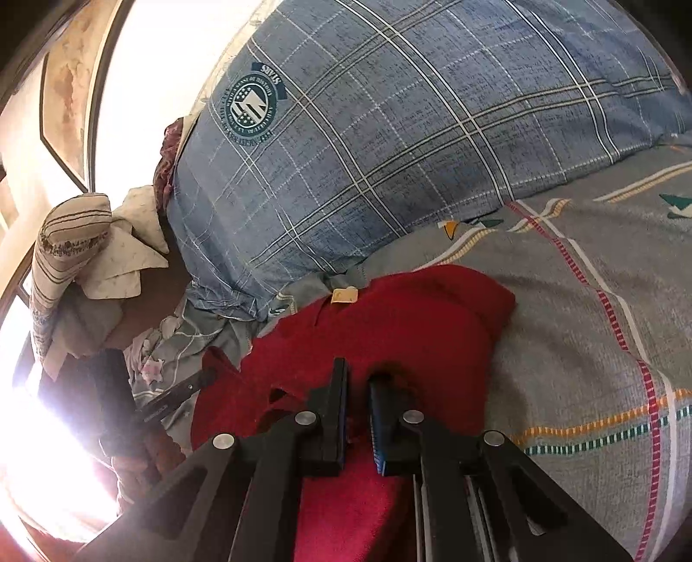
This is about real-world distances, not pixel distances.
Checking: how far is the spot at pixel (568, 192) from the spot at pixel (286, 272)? roughly 45.2 cm
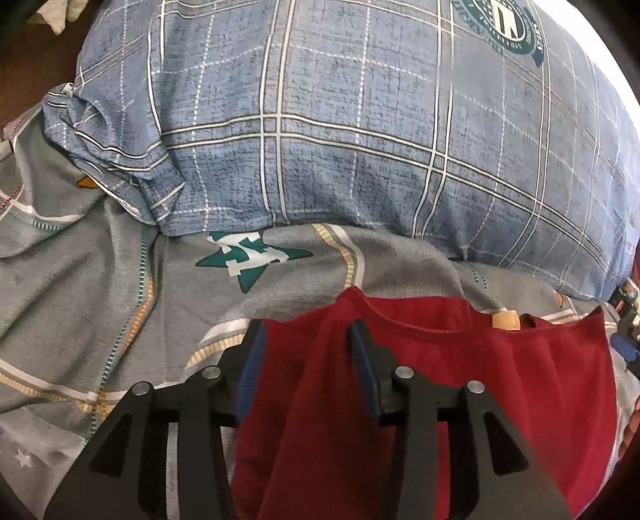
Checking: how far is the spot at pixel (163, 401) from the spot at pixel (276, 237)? roughly 15.8 cm
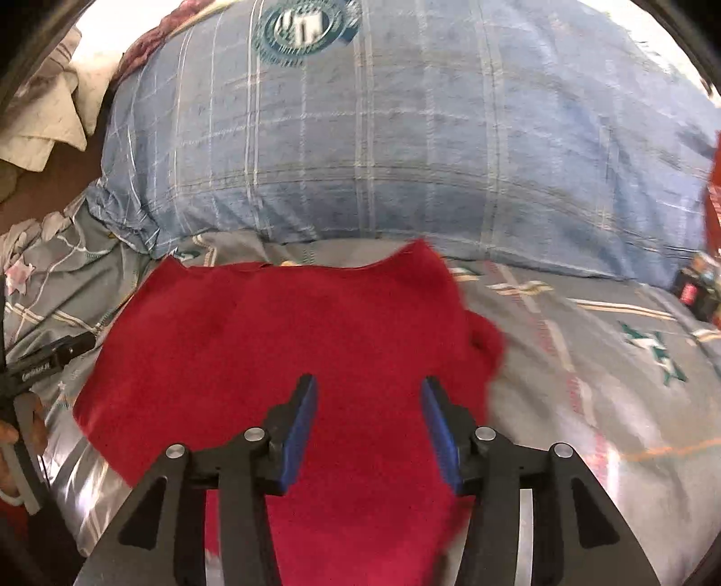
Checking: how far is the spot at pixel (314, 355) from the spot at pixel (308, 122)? roughly 28.6 cm
